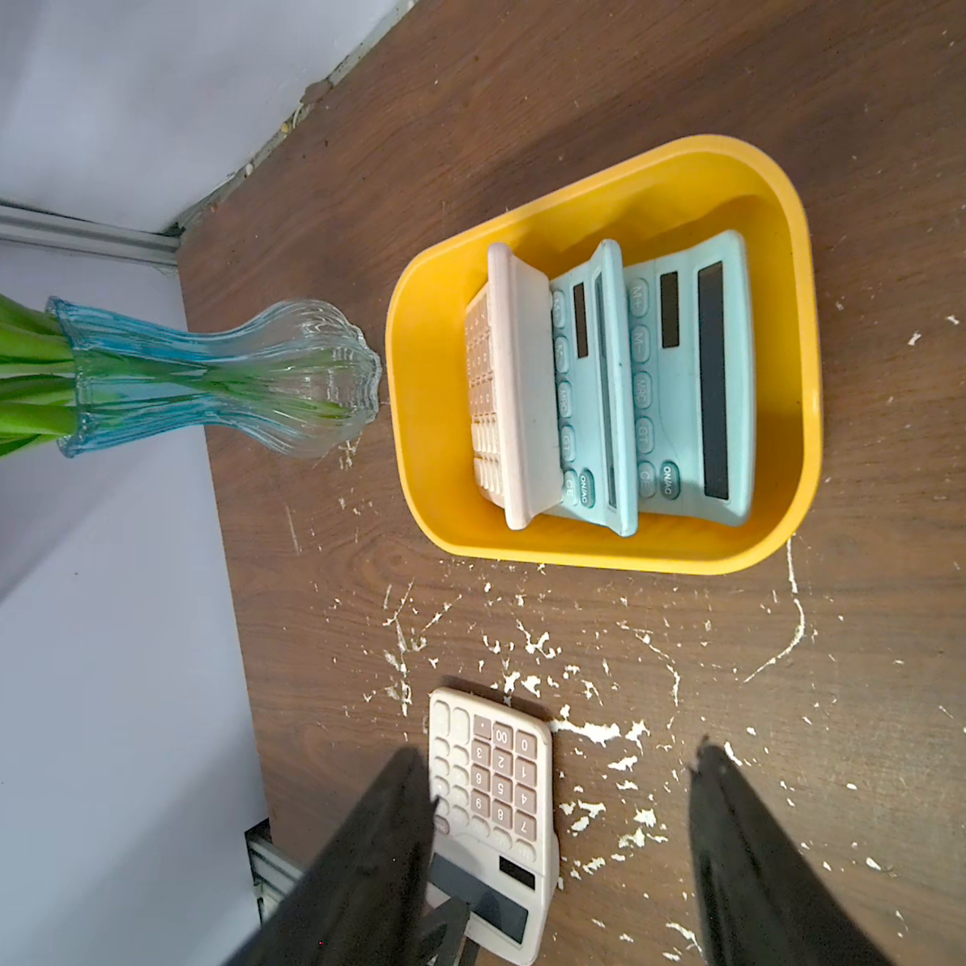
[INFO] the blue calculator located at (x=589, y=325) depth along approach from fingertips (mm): 196
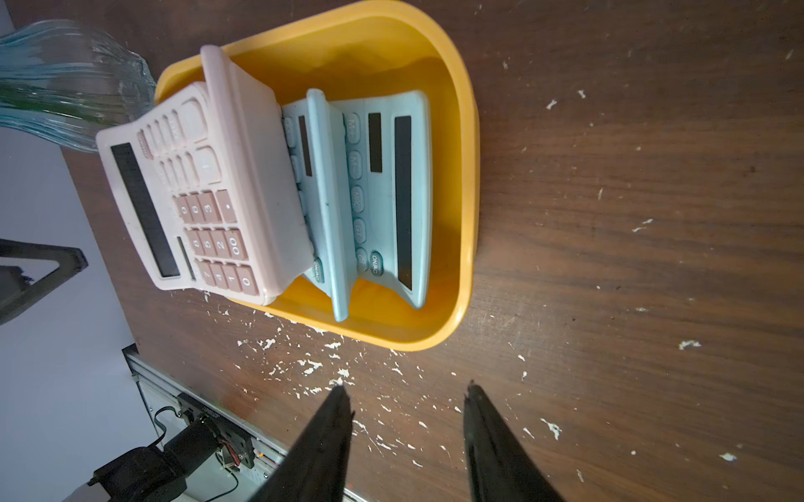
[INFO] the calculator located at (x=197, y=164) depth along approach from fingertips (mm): 90
